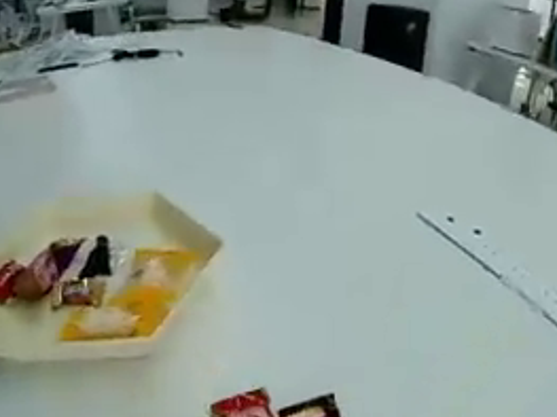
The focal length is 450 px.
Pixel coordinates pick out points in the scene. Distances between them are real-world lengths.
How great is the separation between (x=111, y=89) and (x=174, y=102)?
0.623 feet

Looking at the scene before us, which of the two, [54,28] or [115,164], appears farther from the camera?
[54,28]

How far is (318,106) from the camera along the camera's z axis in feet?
2.671

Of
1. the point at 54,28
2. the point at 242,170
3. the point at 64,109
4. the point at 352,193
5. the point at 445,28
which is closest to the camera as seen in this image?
the point at 352,193

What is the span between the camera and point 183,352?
28.9 centimetres

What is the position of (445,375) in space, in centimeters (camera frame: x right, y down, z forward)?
(11.6, 11.4, 27.9)

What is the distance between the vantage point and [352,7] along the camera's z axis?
3.254 m

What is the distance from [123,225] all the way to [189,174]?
139 millimetres

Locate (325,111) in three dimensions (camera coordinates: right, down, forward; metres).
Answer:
(0.082, -0.175, 0.788)

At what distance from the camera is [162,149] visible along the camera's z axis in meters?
0.597

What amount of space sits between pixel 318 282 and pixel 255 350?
0.093 m

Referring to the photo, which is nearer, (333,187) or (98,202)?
(98,202)

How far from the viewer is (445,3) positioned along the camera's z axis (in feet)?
8.332

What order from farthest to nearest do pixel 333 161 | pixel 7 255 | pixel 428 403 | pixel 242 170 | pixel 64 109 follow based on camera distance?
1. pixel 64 109
2. pixel 333 161
3. pixel 242 170
4. pixel 7 255
5. pixel 428 403

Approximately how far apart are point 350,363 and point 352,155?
37.6cm

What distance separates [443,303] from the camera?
34.7 centimetres

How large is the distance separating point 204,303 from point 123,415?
114 millimetres

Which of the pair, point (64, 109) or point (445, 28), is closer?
point (64, 109)

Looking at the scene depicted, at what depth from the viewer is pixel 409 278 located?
0.377 metres

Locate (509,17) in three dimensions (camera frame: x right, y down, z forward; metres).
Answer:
(1.356, -1.173, 2.253)

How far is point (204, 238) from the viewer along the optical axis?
14.27 inches

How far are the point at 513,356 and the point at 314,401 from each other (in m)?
0.165

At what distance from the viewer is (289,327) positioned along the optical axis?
31.7 centimetres
